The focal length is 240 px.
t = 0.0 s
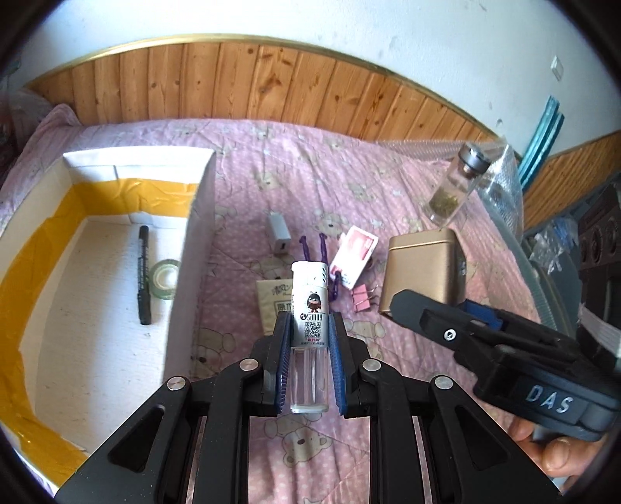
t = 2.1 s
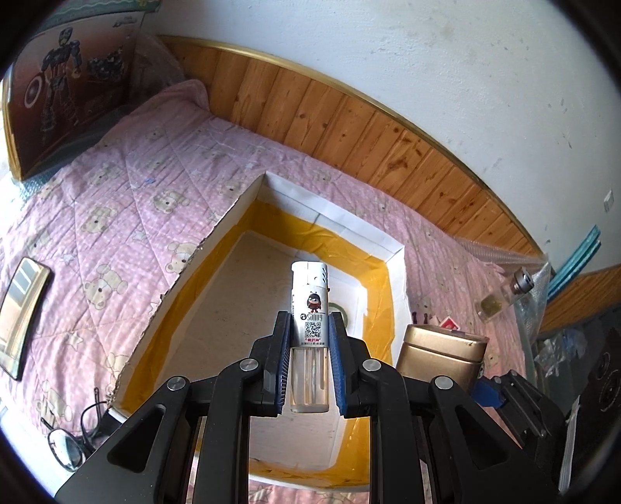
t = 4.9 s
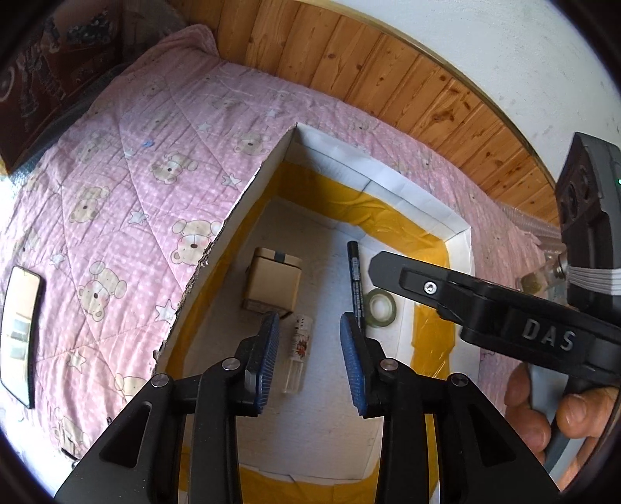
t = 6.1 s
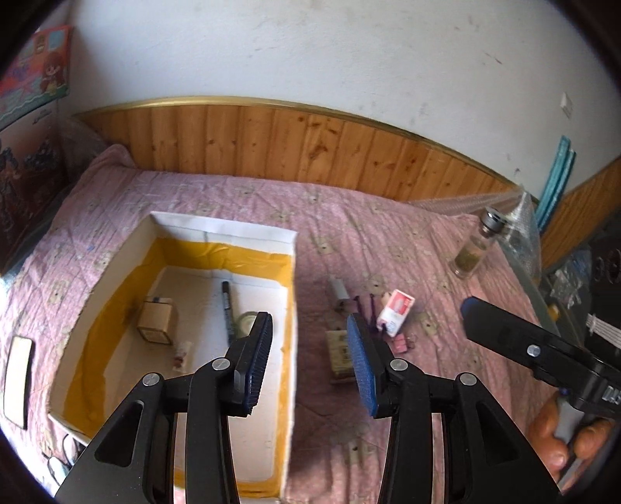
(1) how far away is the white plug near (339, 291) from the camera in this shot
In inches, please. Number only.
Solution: 14.9
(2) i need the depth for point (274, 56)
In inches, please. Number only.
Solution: 16.8
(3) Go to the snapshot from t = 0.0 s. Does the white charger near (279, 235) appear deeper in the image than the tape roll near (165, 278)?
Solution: yes
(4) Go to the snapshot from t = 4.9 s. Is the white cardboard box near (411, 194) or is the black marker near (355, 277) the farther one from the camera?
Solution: black marker
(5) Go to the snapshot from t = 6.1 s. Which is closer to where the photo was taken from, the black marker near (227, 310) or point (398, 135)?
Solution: black marker near (227, 310)
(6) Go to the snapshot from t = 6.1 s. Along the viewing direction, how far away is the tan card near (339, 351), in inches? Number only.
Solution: 11.9
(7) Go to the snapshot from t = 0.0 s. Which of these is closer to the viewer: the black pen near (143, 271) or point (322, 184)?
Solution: black pen near (143, 271)
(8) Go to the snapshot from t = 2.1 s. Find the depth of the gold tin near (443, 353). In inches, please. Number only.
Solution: 3.7
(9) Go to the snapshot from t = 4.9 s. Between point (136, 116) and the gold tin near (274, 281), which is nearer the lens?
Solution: gold tin near (274, 281)
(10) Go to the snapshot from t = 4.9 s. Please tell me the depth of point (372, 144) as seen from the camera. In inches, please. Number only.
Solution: 16.9
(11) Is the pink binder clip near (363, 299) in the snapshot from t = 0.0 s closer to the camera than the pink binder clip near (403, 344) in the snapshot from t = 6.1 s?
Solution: yes
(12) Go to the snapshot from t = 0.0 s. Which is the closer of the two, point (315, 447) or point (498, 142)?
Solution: point (315, 447)
